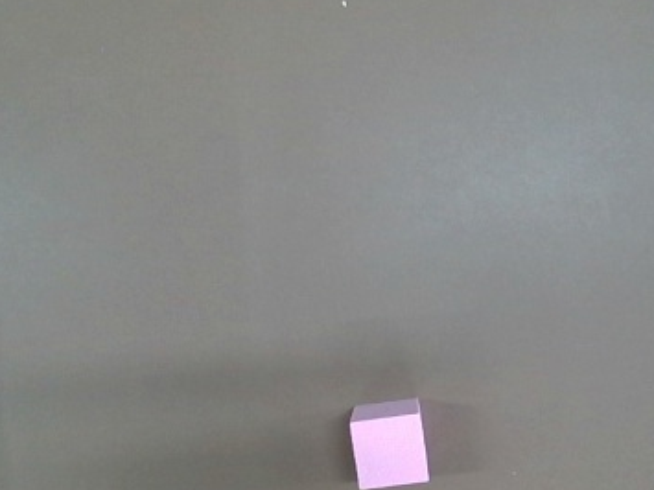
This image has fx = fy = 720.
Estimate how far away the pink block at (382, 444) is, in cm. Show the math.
Actual span ≈ 5.8 cm
Opposite edges: (354, 448), (422, 439)
Apparent span = sqrt((422 - 354)^2 + (448 - 439)^2) = 69 px
Distance = focal length * actual span / apparent span = 720 * 5.8 / 69 = 60.5 cm
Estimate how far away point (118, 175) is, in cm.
64.2
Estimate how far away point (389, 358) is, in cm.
65.5
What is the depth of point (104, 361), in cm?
66.1
